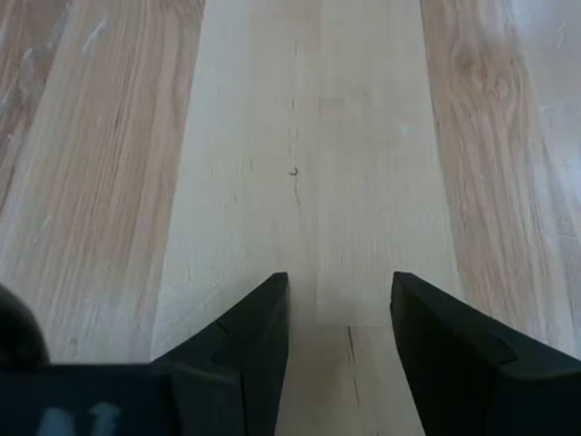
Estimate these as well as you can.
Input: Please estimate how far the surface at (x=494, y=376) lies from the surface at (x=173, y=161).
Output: Roughly 109 millimetres.
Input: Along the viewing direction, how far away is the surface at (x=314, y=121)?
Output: Roughly 143 millimetres.
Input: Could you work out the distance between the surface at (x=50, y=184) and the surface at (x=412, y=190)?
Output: Roughly 117 millimetres.
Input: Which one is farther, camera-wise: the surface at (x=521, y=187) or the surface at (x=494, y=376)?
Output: The surface at (x=521, y=187).
